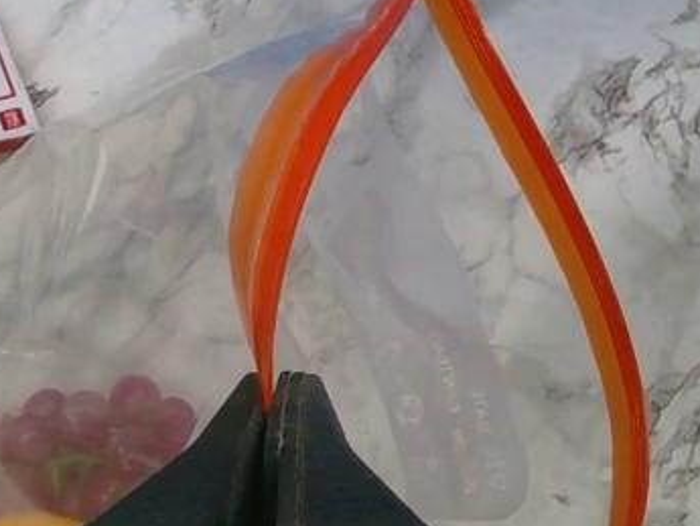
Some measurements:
Question: Estimate how far the surface at column 408, row 226 lies from the surface at column 216, row 240 in the physical scene.
Answer: 90 mm

Question: the depth at the surface at column 632, row 250?
Answer: 436 mm

Question: I want to know how far the surface at column 216, row 240 is from the camera.
Answer: 380 mm

Question: From this vantage point, how far off is the surface at column 615, row 70?
Answer: 480 mm

